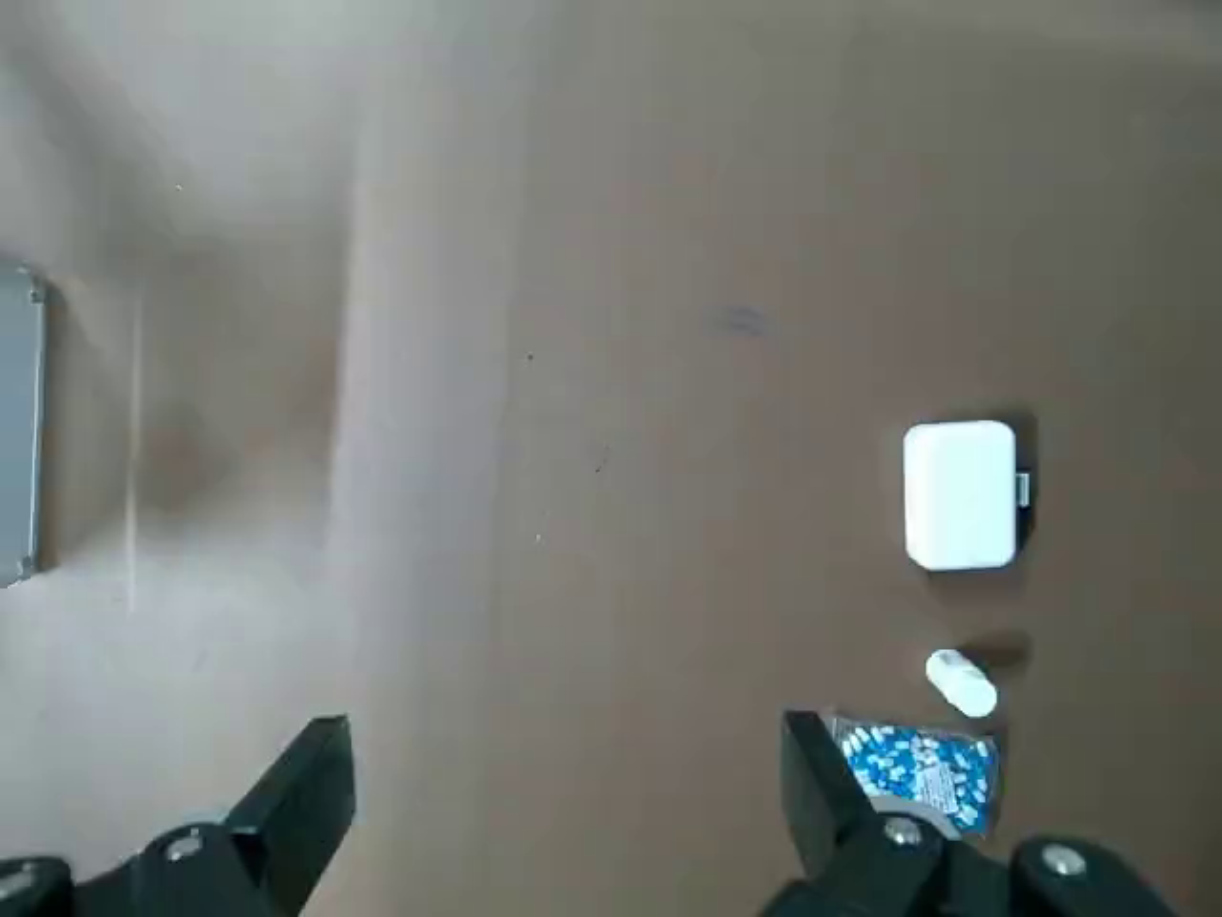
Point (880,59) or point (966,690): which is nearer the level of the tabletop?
point (880,59)
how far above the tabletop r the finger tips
approximately 16.8 inches
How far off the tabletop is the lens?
approximately 22.6 inches
